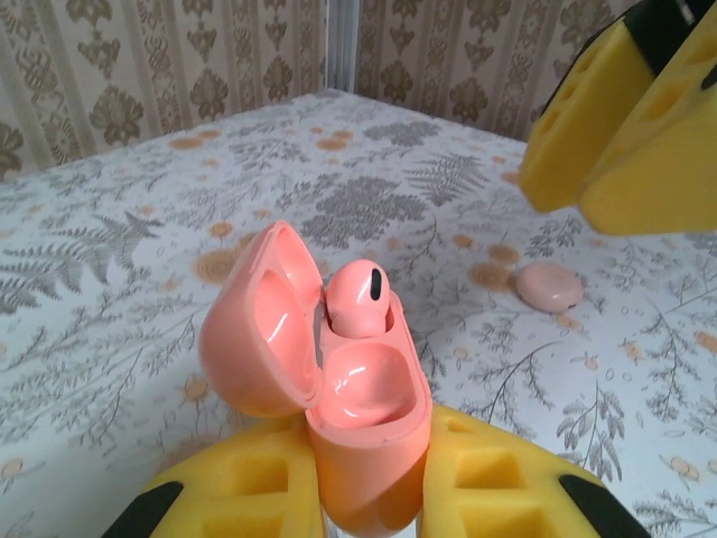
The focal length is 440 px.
1. How far is the coral charging case from me, looking through this camera? In inches, please. A rough figure will do. Spell it out.
three inches
2. How far is the earbud at (356,291) from me, looking through this camera? In inches, please. A rough figure will do. Spell it out.
four inches
3. Give the 3D distance separating the earbud at (356,291) and the coral charging case at (364,400). In inches, please. A rough figure will do. Spell it out.
one inch
